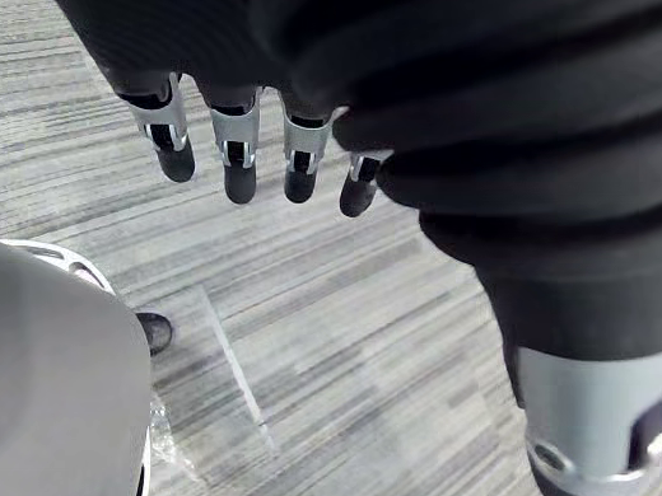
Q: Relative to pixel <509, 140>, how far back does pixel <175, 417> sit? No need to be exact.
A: 488 millimeters
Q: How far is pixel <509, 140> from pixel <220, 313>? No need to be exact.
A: 605 millimeters
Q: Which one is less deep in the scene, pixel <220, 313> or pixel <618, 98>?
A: pixel <618, 98>
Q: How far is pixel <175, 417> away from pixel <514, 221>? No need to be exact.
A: 610 millimeters
